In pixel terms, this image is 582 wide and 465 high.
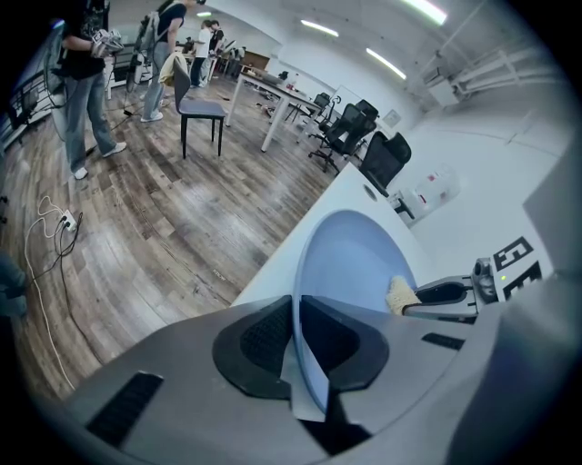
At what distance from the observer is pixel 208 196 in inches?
36.88

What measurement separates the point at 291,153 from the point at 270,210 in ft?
4.144

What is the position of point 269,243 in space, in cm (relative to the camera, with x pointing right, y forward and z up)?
(-18.3, 100.9, -10.0)

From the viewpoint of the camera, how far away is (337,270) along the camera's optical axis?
147 mm

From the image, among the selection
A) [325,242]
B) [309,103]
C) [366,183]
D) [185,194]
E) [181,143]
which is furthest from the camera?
[309,103]

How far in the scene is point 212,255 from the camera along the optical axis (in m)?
0.766

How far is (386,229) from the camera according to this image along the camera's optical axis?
32.4 centimetres

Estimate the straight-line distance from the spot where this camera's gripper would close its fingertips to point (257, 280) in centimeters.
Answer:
4.3

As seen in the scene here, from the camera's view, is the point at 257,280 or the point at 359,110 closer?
the point at 257,280

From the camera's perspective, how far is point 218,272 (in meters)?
0.739

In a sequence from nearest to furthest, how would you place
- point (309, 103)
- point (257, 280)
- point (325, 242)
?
point (257, 280), point (325, 242), point (309, 103)

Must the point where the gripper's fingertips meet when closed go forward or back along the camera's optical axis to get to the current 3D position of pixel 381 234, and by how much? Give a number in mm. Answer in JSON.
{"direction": "forward", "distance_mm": 82}

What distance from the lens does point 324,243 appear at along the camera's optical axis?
14.5cm

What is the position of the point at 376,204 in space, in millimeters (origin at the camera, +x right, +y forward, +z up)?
(243, 370, 77)

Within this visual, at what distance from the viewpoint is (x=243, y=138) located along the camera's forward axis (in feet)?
5.080

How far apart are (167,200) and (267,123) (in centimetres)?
232.3

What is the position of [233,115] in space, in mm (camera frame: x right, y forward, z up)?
(-1012, 1777, 1914)

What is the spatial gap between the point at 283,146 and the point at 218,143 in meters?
1.138

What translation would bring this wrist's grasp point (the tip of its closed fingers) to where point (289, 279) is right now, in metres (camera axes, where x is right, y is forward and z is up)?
(-0.012, 0.022, 0.005)

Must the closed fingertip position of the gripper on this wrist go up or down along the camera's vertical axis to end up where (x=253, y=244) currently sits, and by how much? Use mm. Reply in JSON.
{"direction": "down", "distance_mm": 47}

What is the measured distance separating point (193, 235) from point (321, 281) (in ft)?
2.992

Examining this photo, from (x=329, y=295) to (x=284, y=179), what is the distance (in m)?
1.525

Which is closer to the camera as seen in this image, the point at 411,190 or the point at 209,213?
the point at 209,213

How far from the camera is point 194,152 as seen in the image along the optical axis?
1051 mm

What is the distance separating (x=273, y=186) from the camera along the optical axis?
1.348 meters

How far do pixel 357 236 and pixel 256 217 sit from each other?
97.4 cm

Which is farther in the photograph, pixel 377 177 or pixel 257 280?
pixel 377 177
